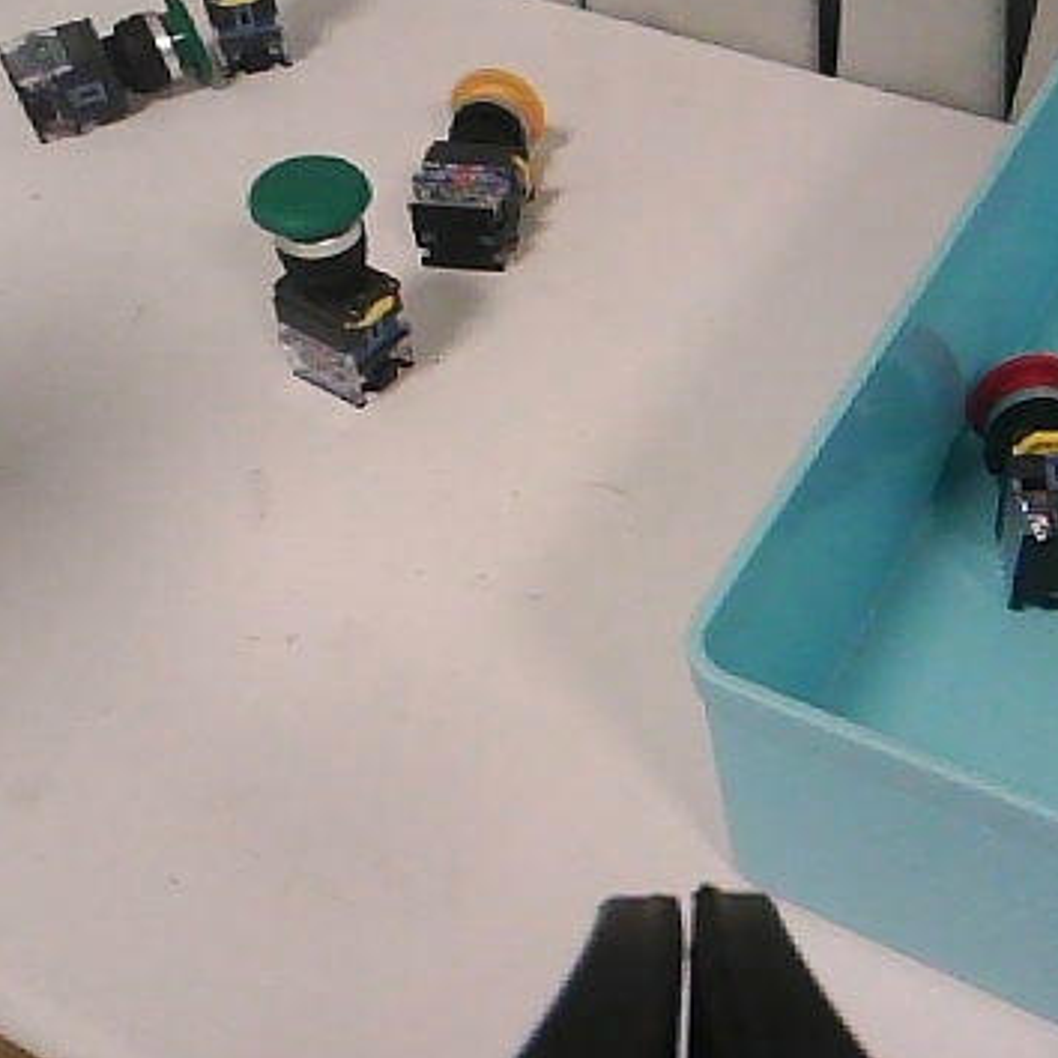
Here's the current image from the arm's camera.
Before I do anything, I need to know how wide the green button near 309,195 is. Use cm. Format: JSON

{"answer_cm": 3.8}

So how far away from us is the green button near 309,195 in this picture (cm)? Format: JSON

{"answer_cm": 47.4}

